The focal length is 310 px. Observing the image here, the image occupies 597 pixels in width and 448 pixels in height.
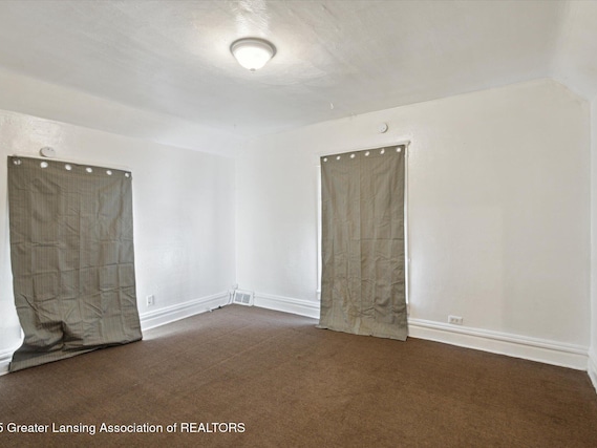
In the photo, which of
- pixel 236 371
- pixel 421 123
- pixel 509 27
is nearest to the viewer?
pixel 509 27

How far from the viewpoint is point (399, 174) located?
11.5ft

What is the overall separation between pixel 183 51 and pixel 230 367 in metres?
2.65

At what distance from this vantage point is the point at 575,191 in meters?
2.63

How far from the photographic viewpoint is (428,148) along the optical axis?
3.36 m

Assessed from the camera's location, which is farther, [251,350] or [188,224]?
[188,224]

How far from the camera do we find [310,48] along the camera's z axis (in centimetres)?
235

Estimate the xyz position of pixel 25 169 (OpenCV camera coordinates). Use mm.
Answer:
(-2514, -504, 2969)

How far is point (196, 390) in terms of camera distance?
2459mm

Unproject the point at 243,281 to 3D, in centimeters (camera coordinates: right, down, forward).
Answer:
(-87, 93, 505)

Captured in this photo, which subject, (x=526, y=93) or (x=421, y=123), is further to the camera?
(x=421, y=123)

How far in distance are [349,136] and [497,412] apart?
3092 millimetres

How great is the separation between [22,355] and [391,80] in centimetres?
419

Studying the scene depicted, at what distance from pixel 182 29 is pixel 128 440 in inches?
104

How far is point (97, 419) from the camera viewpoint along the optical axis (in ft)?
7.02

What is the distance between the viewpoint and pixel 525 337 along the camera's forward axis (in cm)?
283

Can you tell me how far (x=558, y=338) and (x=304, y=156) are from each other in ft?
11.1

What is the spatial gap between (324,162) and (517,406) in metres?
3.07

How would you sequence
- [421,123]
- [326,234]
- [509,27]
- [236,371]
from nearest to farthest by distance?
[509,27]
[236,371]
[421,123]
[326,234]

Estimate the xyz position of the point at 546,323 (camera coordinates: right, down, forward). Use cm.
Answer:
(225, 91, 275)

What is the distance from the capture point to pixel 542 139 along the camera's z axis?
9.04ft

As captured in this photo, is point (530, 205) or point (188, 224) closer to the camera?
point (530, 205)

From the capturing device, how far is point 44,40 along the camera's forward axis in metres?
2.28
